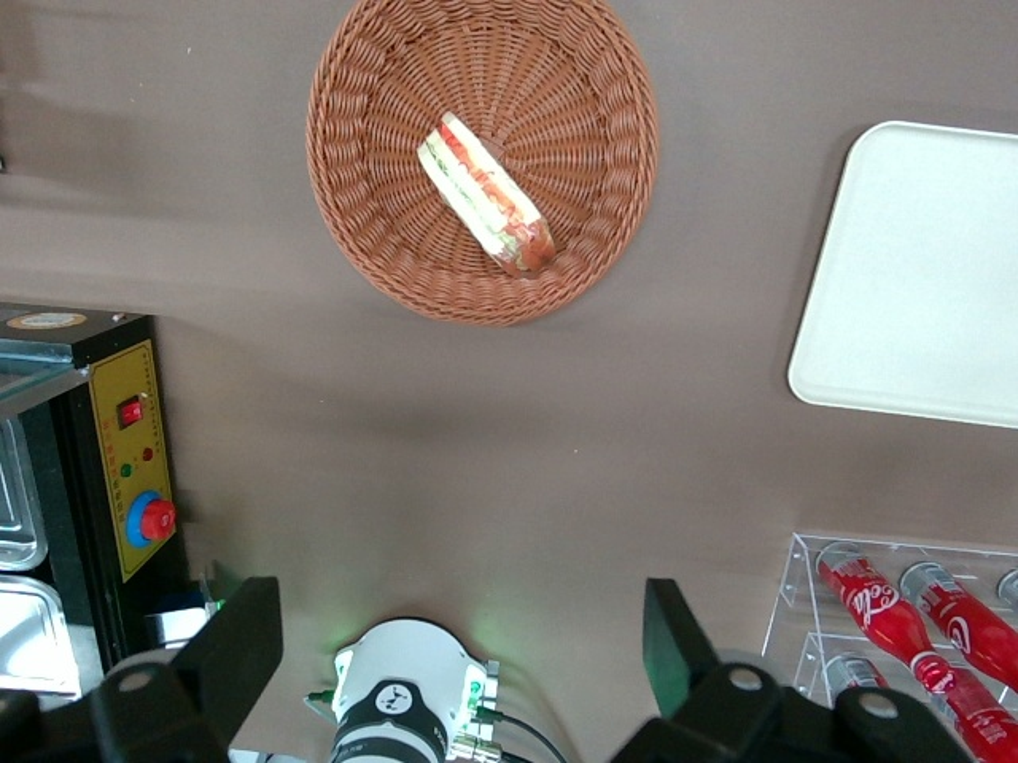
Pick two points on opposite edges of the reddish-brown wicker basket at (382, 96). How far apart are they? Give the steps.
Actual size ≈ 29.3 cm
Edge pixels: (307, 162), (657, 162)
Apparent size = 657 - 307 = 350 px
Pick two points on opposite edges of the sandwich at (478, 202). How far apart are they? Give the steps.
Actual size ≈ 5.0 cm
Edge pixels: (458, 218), (509, 178)
Apparent size = √((509 - 458)² + (218 - 178)²) = 65 px
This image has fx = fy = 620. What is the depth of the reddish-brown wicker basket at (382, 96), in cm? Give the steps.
Depth = focal length × actual size / apparent size = 620 × 29.3 / 350 = 51.9 cm
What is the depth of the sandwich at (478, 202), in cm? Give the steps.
Depth = focal length × actual size / apparent size = 620 × 5.0 / 65 = 47.7 cm
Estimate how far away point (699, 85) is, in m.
0.531
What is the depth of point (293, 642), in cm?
77.2
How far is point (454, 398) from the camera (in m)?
0.645
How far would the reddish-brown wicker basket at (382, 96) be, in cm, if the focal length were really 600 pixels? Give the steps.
Depth = focal length × actual size / apparent size = 600 × 29.3 / 350 = 50.2 cm
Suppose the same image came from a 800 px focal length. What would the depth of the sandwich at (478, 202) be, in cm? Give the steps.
Depth = focal length × actual size / apparent size = 800 × 5.0 / 65 = 61.5 cm
